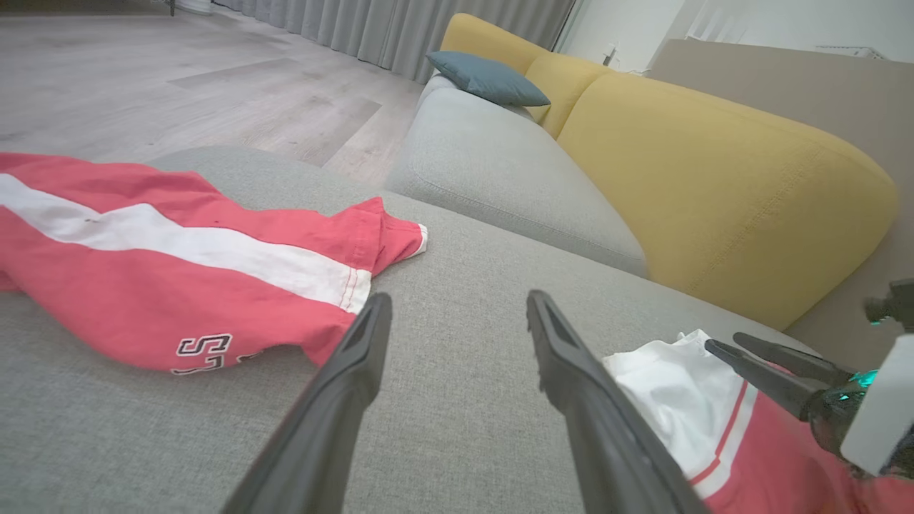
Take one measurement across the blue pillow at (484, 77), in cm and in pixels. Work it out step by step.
Real size ≈ 65.4 cm
Edges: (428, 55), (550, 103)
Size in the image = sqrt((550 - 428)^2 + (103 - 55)^2) = 131 px
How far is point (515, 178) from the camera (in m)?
0.712
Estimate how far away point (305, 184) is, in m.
0.383
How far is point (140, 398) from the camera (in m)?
0.163
